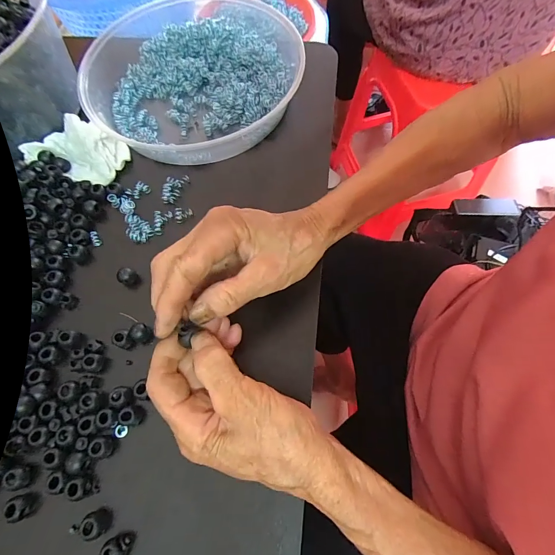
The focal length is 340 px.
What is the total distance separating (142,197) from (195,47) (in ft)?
0.650

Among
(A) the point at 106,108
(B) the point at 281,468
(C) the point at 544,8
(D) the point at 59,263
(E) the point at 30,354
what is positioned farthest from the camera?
(C) the point at 544,8

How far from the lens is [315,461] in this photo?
18.9cm

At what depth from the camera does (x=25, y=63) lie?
0.990 feet

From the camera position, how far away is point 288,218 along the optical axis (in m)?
0.234

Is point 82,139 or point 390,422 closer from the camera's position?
point 82,139

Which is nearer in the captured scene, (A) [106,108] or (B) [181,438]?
(B) [181,438]

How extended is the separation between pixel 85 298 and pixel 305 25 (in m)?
0.536

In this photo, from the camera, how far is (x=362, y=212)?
0.883 feet

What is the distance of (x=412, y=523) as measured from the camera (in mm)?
211

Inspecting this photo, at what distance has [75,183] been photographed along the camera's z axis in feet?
1.076

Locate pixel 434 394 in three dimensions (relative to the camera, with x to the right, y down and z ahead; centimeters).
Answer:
(15.9, 11.9, 33.9)

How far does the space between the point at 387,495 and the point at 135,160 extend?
1.198ft

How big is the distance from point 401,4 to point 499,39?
7.81 inches

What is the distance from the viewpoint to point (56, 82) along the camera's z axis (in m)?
0.340

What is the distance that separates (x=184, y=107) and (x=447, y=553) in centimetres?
44.3

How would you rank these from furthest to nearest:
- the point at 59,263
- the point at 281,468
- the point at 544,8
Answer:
the point at 544,8
the point at 59,263
the point at 281,468

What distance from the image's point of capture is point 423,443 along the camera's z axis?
338mm

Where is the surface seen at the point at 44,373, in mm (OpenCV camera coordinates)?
(-181, 74, 260)

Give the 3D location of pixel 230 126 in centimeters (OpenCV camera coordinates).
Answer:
(-5.0, -15.9, 35.4)

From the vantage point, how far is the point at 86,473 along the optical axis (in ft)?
0.770

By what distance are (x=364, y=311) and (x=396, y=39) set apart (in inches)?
23.73

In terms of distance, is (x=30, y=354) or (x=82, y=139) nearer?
(x=30, y=354)
